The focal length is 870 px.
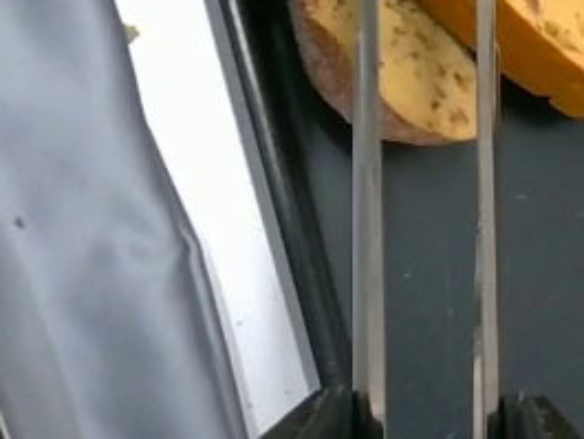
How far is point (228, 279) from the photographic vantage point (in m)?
0.253

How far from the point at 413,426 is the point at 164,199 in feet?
0.328

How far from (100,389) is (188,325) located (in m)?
0.028

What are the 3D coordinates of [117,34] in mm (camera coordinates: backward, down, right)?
(-238, -47, -43)

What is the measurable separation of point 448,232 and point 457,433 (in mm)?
63

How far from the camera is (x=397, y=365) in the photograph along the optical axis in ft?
0.858

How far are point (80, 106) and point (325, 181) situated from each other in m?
0.068

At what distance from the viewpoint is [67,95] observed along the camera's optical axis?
0.236 metres

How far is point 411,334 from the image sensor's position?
263mm

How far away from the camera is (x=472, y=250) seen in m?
0.266

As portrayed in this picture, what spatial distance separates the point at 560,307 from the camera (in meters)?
0.273

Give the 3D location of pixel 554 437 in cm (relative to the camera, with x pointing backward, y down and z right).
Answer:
(-11.4, 3.0, 3.6)

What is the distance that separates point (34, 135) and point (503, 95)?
0.442 ft

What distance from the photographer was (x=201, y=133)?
0.252 meters

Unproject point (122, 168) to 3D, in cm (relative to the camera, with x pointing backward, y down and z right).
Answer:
(-23.9, -1.3, -4.3)

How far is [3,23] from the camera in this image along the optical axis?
9.20 inches

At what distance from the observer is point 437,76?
0.745 ft

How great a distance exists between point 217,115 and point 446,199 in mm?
72
